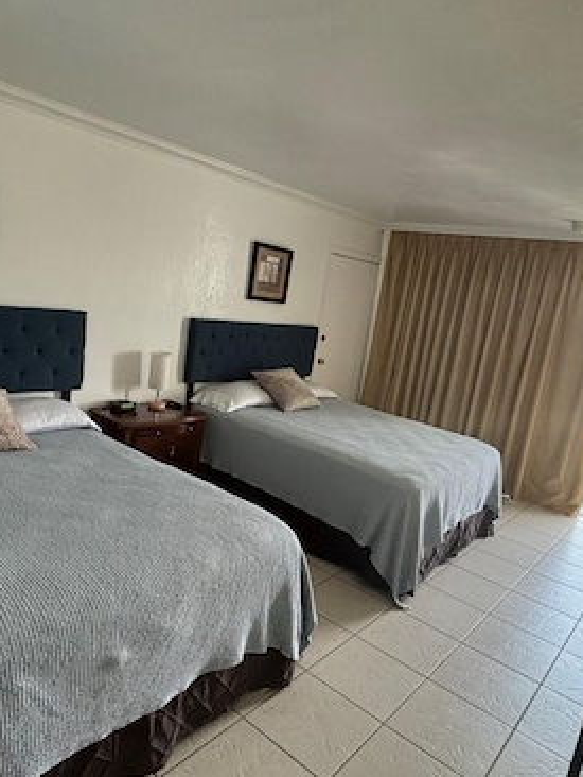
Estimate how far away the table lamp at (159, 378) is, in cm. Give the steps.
Edges: (161, 351), (156, 411)
Physical span: about 39.5 cm
Span in pixels = sqrt((161 - 156)^2 + (411 - 351)^2) = 60 px
Focal length: about 560 px
Distance from the camera = focal length * physical span / span in pixels = 560 * 39.5 / 60 = 368.7 cm
